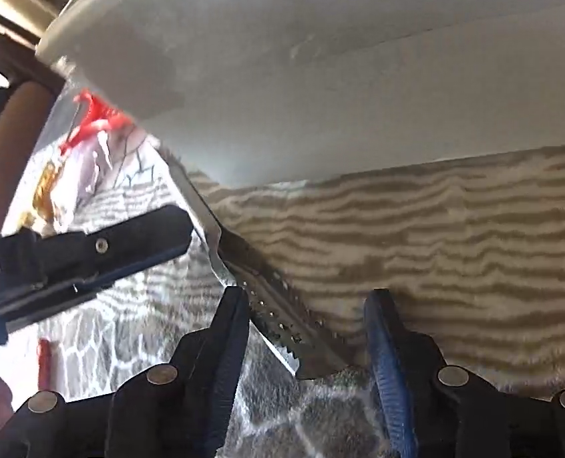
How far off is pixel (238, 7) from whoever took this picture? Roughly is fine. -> Looks like 9 centimeters.
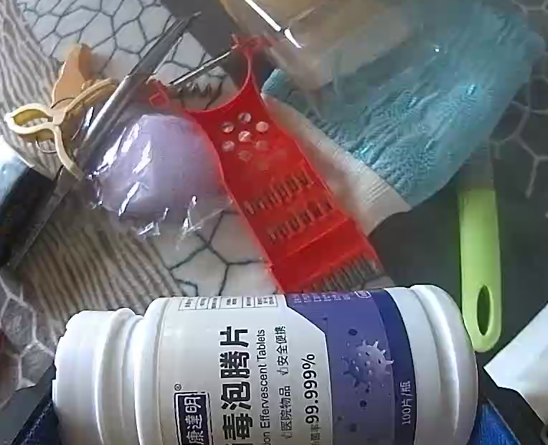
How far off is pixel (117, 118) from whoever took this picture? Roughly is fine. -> Looks like 24 centimeters.
